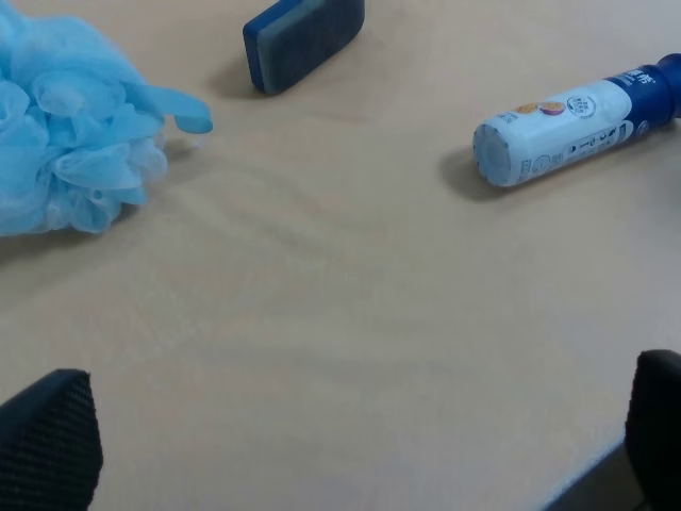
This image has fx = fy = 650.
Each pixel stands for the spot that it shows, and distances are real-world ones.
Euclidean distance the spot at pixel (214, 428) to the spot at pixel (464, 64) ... 349 millimeters
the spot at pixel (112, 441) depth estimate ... 352 millimeters
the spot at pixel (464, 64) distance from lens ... 531 millimeters
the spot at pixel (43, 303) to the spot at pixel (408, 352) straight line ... 222 millimeters
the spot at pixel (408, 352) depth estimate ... 387 millimeters
